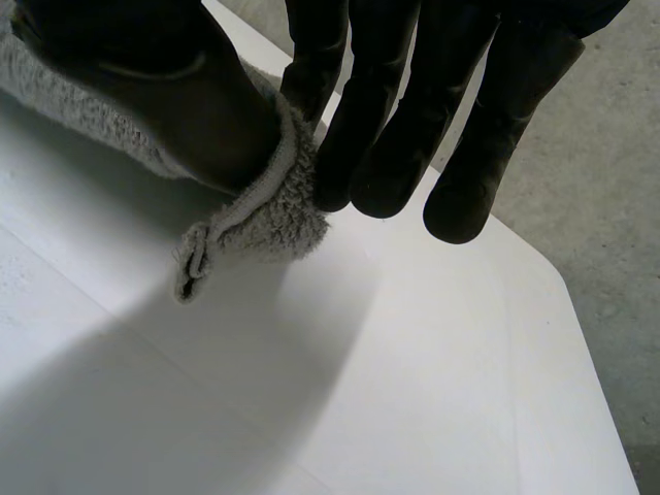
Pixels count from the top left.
| distance between point 92,446 and point 454,403 (cm) | 20.6 |
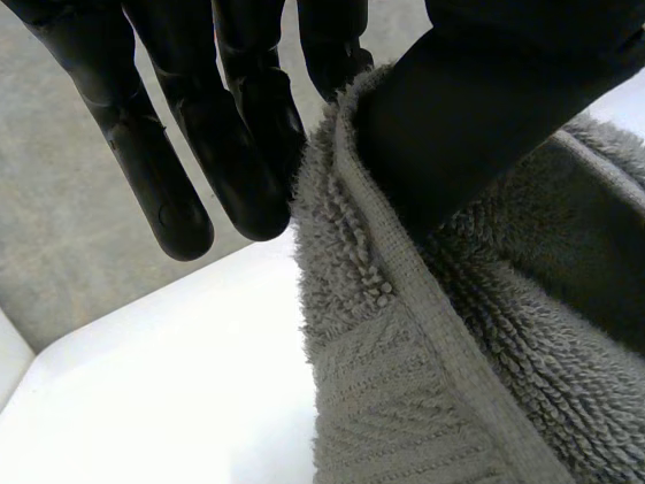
| distance between point 36,354 and point 138,478 (cm) | 46.9 |
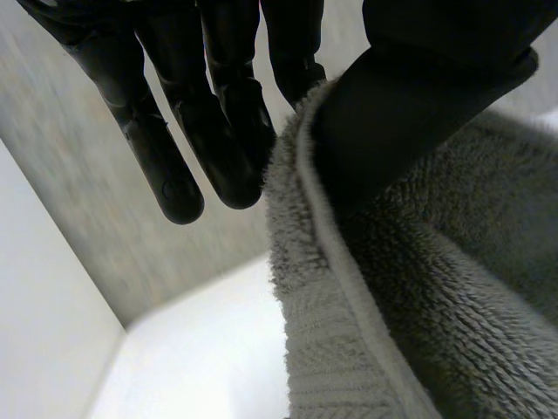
| distance between point 169,255 and point 64,379 (cm) | 28.9 |
